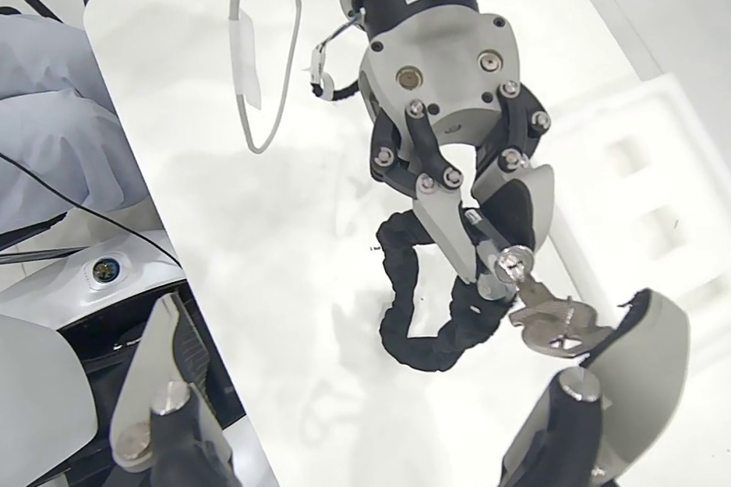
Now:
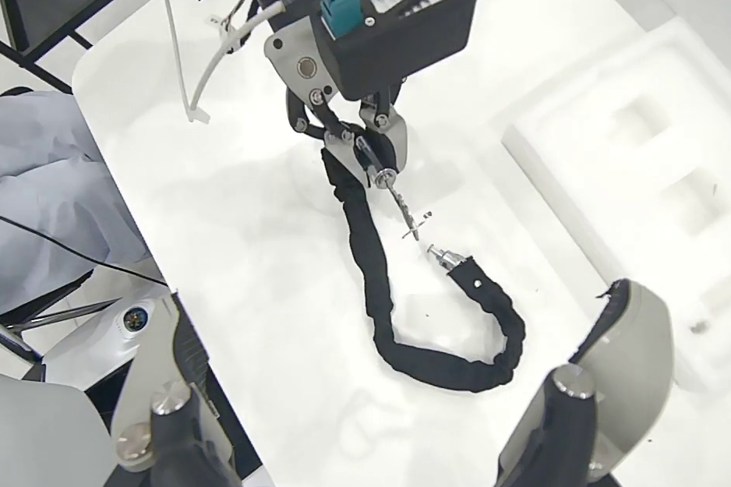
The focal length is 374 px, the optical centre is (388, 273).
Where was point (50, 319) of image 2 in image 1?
[7, 259]
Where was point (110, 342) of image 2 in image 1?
[73, 291]
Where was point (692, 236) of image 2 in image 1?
[653, 260]
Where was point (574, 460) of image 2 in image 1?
on the gripper
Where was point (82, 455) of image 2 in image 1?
[63, 397]
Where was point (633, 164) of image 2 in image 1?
[615, 193]
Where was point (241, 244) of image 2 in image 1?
[250, 208]
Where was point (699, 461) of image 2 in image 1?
hidden
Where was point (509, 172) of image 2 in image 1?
hidden
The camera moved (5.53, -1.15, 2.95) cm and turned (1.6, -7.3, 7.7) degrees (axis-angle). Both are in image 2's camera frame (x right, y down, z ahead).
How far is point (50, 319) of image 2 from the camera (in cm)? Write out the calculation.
Match in image 1: (7, 259)
Lens distortion: too large to triangulate
Depth by eye ≈ 72.7 cm
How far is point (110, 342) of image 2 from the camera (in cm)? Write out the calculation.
Match in image 1: (73, 291)
Lens distortion: too large to triangulate
Depth by eye ≈ 70.0 cm
